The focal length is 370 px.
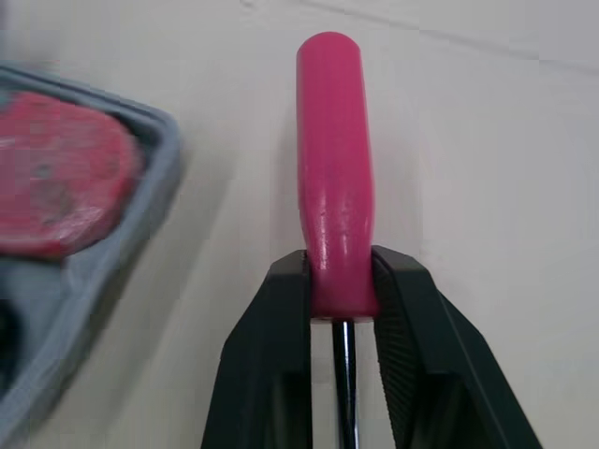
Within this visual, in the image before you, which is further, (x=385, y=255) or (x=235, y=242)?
(x=235, y=242)

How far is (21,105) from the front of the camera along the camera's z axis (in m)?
0.138

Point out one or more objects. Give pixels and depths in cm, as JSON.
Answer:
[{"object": "screwdriver", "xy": [332, 159], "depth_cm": 9.9}]

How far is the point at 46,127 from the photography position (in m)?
0.135

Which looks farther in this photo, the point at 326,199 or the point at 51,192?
the point at 51,192

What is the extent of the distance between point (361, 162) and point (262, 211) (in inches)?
2.52

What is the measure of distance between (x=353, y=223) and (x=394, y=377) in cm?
3.7

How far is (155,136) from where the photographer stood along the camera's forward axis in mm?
147

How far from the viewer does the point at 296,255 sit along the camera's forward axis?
0.096m

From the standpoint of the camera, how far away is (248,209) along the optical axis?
15.4cm

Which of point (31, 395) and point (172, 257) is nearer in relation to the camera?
point (31, 395)

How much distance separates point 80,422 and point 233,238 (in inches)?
3.06

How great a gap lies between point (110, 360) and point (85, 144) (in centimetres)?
7.7

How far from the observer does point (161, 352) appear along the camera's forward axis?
0.414 feet

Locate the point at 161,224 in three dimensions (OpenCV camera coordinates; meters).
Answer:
(-0.054, 0.000, 0.142)

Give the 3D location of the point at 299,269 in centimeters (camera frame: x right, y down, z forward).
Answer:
(0.0, 1.0, 8.1)

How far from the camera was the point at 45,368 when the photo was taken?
10.9cm

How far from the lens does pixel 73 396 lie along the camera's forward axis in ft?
0.380
